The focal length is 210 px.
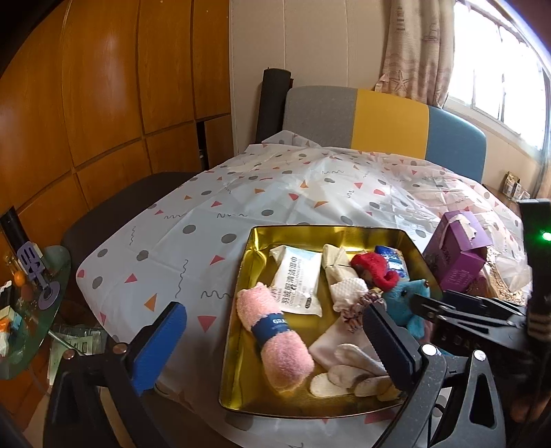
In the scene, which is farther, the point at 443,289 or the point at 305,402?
the point at 443,289

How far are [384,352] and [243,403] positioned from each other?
17.8cm

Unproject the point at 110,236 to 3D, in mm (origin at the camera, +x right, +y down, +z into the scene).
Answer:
(-433, -12, 438)

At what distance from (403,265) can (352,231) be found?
0.11 m

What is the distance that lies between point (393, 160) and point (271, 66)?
0.97 metres

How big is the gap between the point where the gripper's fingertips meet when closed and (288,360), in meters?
0.09

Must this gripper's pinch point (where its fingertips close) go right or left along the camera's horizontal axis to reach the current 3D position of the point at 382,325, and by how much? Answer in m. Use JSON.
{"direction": "right", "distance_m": 0.051}

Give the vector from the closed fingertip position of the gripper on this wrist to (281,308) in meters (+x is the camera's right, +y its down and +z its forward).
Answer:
(0.010, 0.052, 0.132)

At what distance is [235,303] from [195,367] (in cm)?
9.8

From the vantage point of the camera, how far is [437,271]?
0.25 meters

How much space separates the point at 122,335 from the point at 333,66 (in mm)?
1476

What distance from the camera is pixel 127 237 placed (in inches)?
16.66

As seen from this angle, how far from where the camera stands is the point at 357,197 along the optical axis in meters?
0.52

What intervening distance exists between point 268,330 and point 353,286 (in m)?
0.11

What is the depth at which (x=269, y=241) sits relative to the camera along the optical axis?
1.210ft

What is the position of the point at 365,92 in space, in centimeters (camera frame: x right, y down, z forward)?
(45.9, -74.2, 79.4)

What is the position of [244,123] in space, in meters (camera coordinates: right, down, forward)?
(-0.210, -0.849, 1.362)

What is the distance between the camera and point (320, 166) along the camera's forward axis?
0.61 meters

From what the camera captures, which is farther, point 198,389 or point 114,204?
point 114,204

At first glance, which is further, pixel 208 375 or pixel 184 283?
pixel 184 283

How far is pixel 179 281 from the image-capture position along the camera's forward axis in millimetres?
321

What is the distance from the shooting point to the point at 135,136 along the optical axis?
734mm

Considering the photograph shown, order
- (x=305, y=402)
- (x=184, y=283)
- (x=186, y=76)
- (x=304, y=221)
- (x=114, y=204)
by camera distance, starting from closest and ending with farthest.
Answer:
1. (x=305, y=402)
2. (x=184, y=283)
3. (x=304, y=221)
4. (x=114, y=204)
5. (x=186, y=76)

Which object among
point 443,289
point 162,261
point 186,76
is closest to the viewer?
point 443,289

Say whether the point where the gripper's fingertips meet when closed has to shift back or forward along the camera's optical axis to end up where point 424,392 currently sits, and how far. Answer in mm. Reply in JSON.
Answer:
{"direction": "back", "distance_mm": 89}

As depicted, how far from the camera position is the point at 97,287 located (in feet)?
0.98

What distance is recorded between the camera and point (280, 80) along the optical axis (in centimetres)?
97.5
